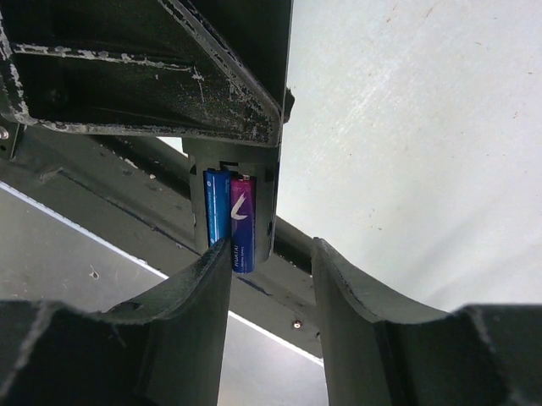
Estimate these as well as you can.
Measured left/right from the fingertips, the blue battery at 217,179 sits 2.2 centimeters to the left.
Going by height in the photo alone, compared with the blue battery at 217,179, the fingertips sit lower.
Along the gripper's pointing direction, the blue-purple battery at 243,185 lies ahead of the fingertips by 0.9 centimeters.
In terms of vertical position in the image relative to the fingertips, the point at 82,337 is further down.
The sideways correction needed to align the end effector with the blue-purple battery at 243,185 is 1.1 centimeters to the left.
